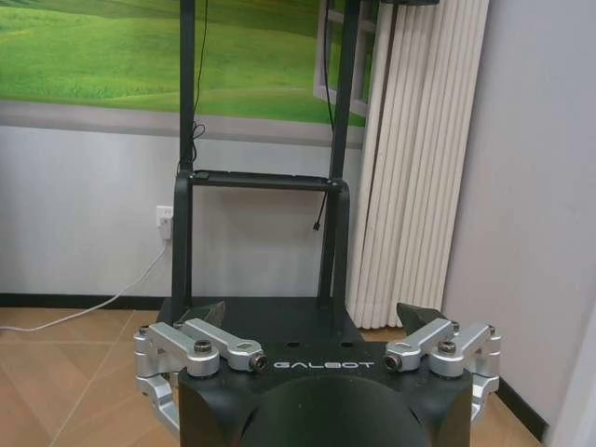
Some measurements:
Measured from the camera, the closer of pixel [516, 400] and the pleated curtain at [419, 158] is pixel [516, 400].
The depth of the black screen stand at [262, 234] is 1.44 m.
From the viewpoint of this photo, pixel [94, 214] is 1.34 m away.
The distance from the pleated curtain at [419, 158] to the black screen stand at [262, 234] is 0.65 m.
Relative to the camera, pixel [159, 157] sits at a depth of 1.31 m.
